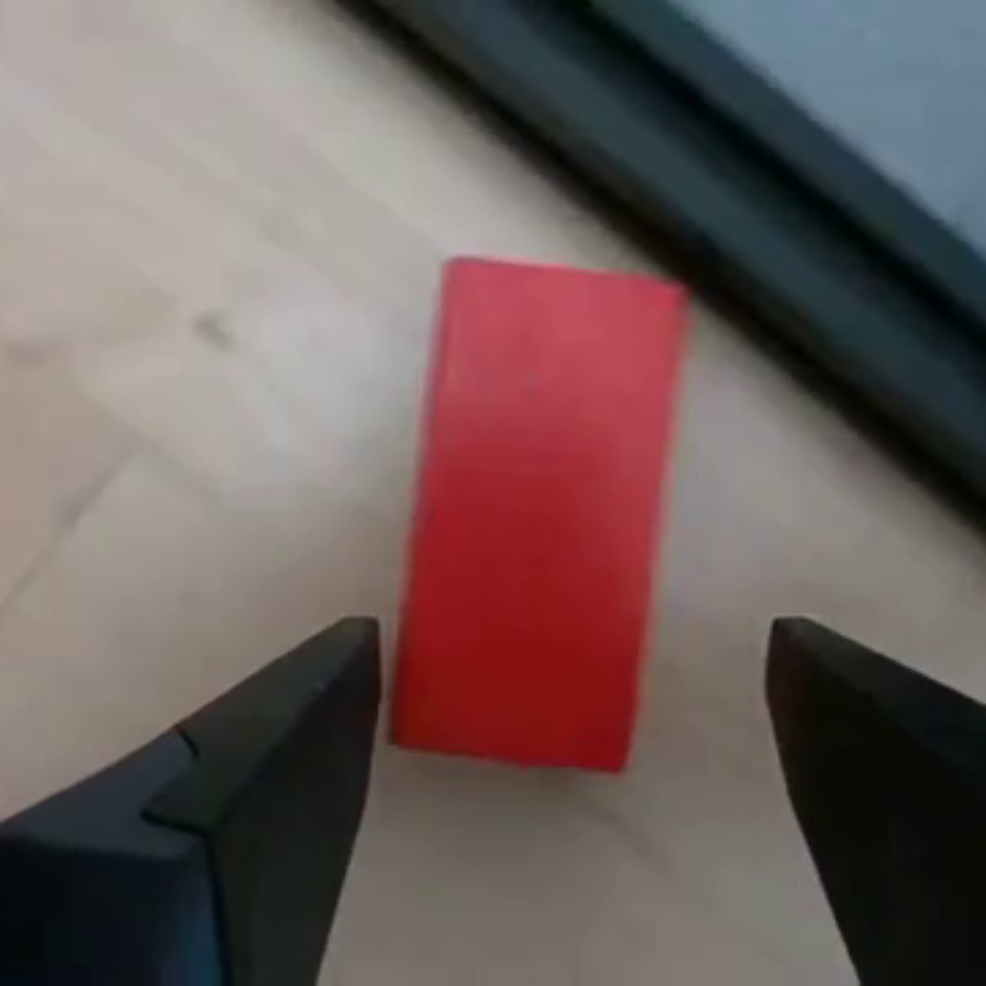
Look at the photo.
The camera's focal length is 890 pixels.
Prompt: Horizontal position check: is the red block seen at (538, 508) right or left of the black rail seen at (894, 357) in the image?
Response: Left

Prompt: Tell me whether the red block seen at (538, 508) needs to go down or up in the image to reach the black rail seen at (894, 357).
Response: Up

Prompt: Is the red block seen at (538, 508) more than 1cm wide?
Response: Yes

